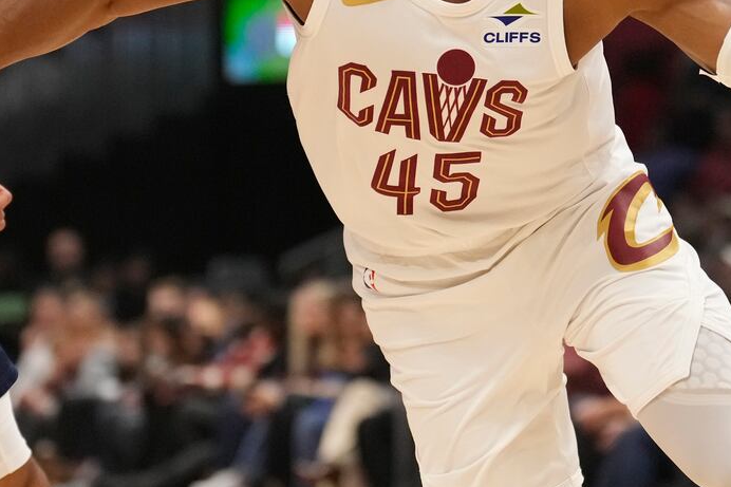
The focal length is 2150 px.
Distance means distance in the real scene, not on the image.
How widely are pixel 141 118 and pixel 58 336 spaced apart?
4944mm

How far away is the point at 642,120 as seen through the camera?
679 inches

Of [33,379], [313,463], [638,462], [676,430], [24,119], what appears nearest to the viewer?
[676,430]

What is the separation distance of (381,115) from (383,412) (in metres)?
7.27

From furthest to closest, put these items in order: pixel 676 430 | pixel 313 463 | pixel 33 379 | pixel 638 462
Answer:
1. pixel 33 379
2. pixel 313 463
3. pixel 638 462
4. pixel 676 430

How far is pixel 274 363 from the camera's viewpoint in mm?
12960

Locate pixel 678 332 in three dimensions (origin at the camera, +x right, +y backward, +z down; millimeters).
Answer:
(629, -4310, 178)

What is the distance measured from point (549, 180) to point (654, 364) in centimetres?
46

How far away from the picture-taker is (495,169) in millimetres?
4406

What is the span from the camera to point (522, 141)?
4389 mm

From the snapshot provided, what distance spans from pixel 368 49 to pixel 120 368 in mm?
9614

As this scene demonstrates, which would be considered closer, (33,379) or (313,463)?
(313,463)

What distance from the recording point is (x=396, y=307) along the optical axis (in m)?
4.62

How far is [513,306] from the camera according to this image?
176 inches

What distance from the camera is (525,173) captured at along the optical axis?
443cm

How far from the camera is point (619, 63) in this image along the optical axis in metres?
17.6

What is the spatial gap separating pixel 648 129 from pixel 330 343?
5555 millimetres

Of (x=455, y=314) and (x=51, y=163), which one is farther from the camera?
(x=51, y=163)

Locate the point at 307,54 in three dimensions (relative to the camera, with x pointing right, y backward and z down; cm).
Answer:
(-12, -440, -39)

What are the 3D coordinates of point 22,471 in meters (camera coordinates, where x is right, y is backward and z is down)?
(-0.74, -4.73, 0.49)

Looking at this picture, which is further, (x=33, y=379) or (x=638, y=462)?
(x=33, y=379)

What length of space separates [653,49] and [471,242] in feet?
43.5

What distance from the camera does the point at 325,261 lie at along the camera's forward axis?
652 inches
